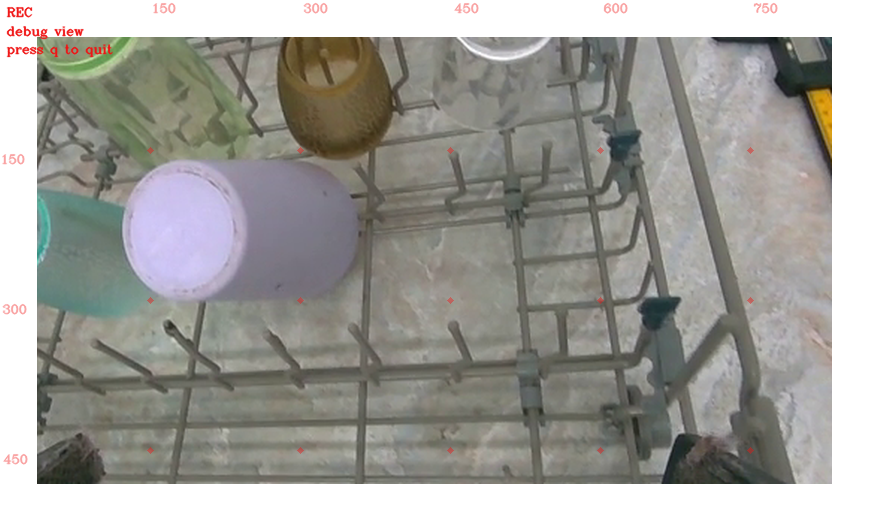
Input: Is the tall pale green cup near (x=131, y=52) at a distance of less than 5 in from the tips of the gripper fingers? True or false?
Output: False
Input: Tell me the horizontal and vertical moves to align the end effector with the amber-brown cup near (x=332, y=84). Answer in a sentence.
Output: The planar move that aligns the end effector with the amber-brown cup near (x=332, y=84) is 1.0 in left and 0.6 in up.
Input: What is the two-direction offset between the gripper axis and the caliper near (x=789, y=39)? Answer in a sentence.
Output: The in-plane displacement between the gripper axis and the caliper near (x=789, y=39) amounts to 10.5 in right and 1.4 in up.
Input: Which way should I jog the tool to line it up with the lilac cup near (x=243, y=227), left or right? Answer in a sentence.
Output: Relative to the end effector, the lilac cup near (x=243, y=227) falls on the left.
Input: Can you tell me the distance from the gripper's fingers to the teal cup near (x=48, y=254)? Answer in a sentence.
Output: The teal cup near (x=48, y=254) lies roughly 10.9 in from the fingertips.
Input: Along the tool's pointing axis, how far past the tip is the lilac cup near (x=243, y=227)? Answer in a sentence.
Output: The fingertips would come level with the lilac cup near (x=243, y=227) after a forward move of 6.0 in.
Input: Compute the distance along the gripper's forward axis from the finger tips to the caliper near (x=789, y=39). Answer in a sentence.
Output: The fingertips would come level with the caliper near (x=789, y=39) after a forward move of 13.0 in.
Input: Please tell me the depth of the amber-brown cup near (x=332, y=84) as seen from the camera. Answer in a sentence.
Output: The distance from the camera to the amber-brown cup near (x=332, y=84) comes out to 13.3 in.
